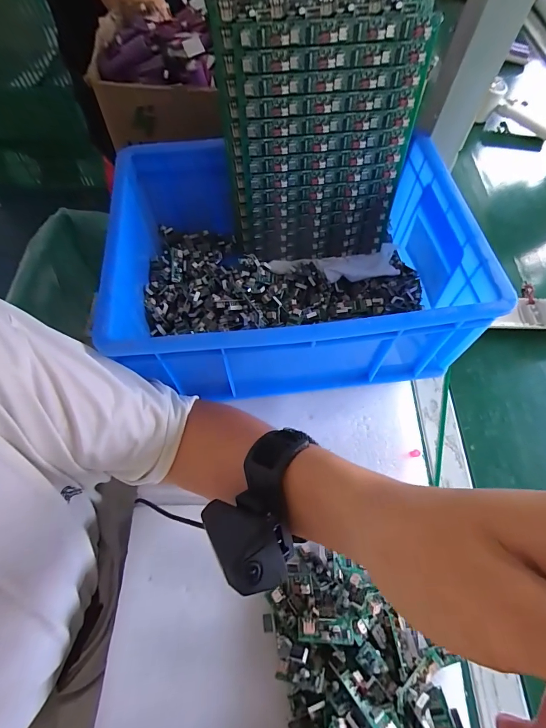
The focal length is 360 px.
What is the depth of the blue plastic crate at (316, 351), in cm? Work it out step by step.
Endpoints: (96, 295), (515, 289)
Real size ≈ 44.5 cm
Apparent size = √((515 − 96)² + (295 − 289)²) = 419 px
Depth = focal length × real size ÷ apparent size = 360 × 44.5 ÷ 419 = 38.2 cm
